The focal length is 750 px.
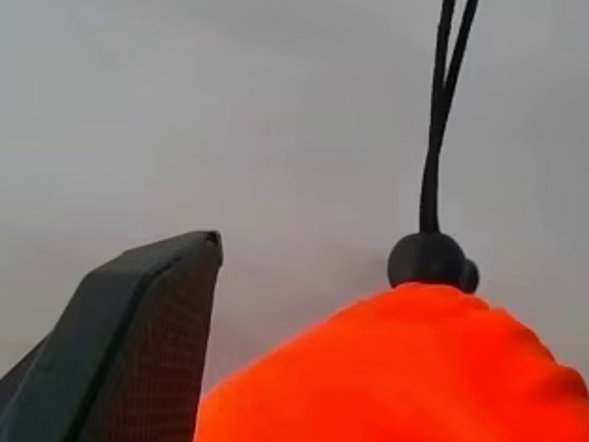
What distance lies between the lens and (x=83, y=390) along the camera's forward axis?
0.216 ft

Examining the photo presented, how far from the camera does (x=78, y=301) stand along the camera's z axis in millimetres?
77

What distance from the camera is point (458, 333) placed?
0.131m

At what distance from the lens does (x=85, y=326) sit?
0.073 metres

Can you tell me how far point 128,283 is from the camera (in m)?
0.079

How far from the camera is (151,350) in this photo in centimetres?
7.7

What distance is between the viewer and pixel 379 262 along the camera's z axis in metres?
0.182
